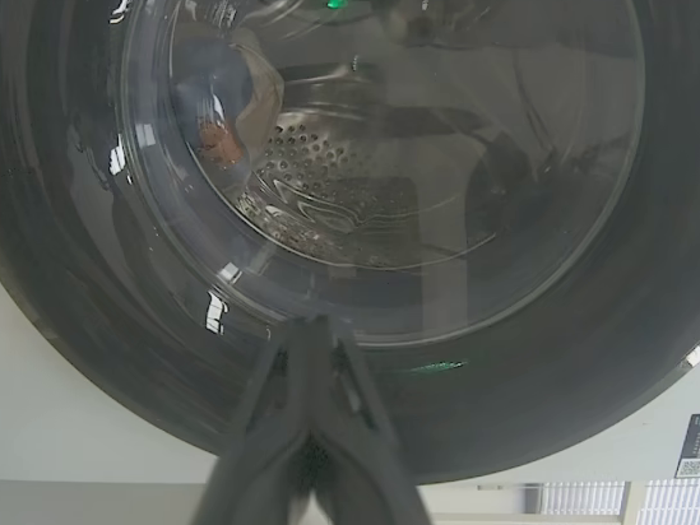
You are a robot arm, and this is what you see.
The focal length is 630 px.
What depth would a depth sensor at the camera report for the point at <200, 215>?
=> 419 mm
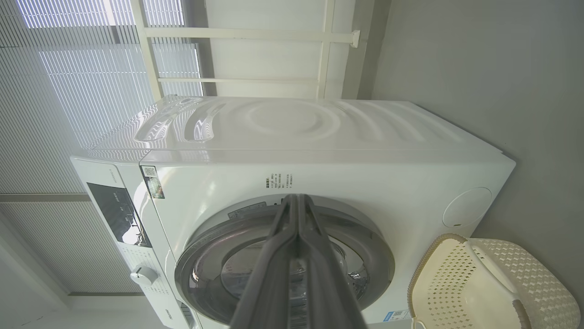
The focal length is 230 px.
What depth would a depth sensor at the camera report for the point at <337, 13>?
=> 1097 mm
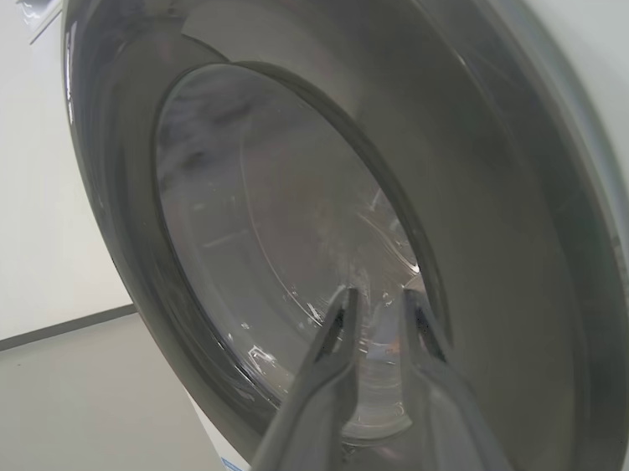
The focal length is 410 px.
What depth would a depth sensor at the camera report for the point at <113, 388>?
=> 1165 mm
